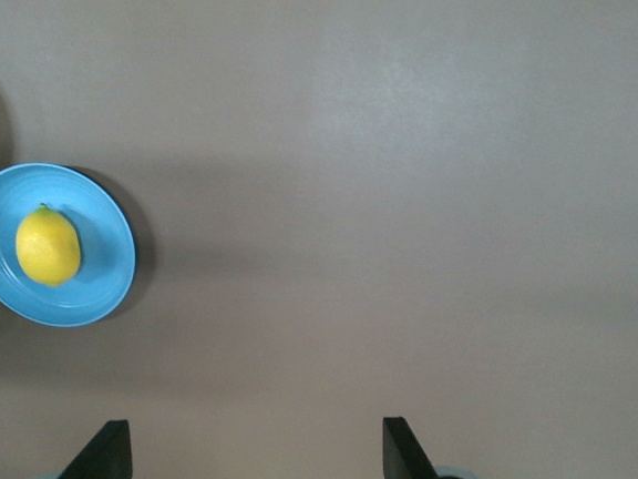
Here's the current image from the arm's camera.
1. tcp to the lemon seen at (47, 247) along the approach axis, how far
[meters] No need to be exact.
Roughly 0.30 m.
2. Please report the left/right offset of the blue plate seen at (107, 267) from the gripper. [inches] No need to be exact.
8 in left.
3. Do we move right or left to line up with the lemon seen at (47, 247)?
Left.
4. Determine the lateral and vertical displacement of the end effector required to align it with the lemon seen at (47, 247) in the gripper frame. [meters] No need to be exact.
0.24 m left, then 0.05 m up.
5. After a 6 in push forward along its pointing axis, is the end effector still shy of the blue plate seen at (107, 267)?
Yep.
